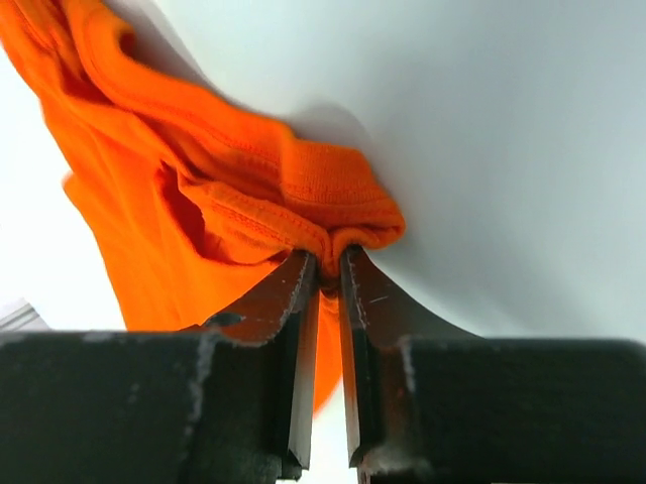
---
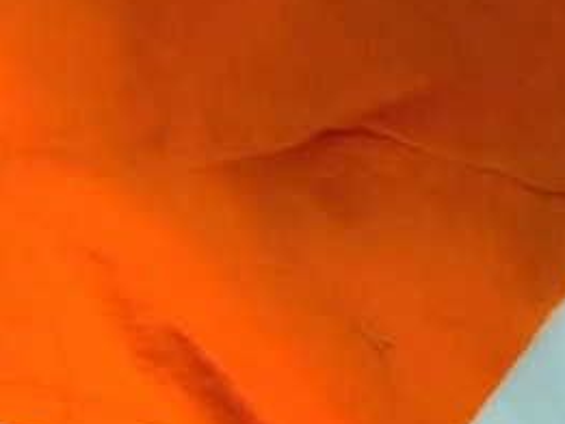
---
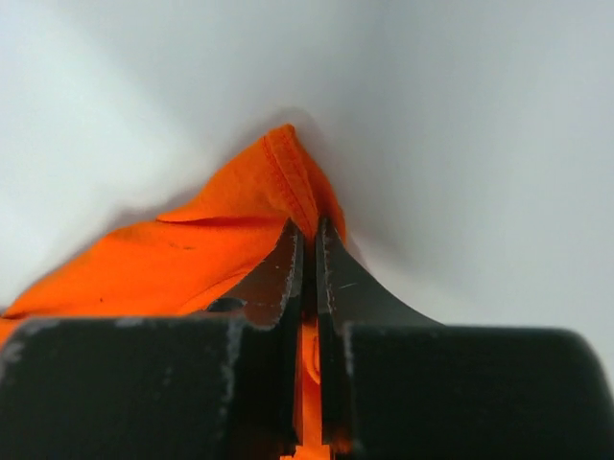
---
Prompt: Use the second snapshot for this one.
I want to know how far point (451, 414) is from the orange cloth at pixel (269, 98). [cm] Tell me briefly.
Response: Straight line: 10.1 cm.

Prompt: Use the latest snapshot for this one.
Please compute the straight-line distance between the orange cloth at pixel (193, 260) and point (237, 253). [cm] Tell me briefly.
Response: Around 3.1 cm.

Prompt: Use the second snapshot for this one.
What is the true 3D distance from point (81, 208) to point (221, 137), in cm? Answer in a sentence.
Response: It's about 5.1 cm.

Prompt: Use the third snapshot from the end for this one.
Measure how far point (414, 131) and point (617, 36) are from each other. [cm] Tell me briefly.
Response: approx 6.2 cm

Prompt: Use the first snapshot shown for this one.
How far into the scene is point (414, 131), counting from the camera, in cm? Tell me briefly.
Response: Approximately 13.9 cm.

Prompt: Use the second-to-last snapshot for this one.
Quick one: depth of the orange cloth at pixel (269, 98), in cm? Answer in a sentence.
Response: I'd say 18.3 cm.

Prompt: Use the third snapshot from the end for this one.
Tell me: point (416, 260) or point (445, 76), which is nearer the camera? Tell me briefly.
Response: Should be point (445, 76).

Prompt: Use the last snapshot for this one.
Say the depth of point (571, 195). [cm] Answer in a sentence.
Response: I'd estimate 13.3 cm.

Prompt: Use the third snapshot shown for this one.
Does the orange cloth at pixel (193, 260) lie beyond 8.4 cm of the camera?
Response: yes

